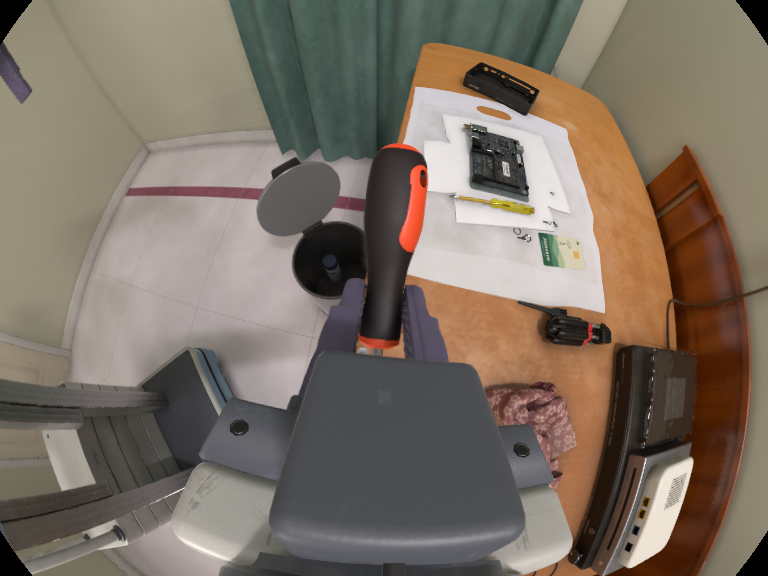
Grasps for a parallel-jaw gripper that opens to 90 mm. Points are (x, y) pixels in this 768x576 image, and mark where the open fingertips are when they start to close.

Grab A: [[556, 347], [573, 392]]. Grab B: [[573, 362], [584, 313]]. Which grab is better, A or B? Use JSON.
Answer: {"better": "B", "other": "finger_hits_object"}

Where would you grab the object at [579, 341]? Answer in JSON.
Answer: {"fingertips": [[571, 355], [573, 317]]}

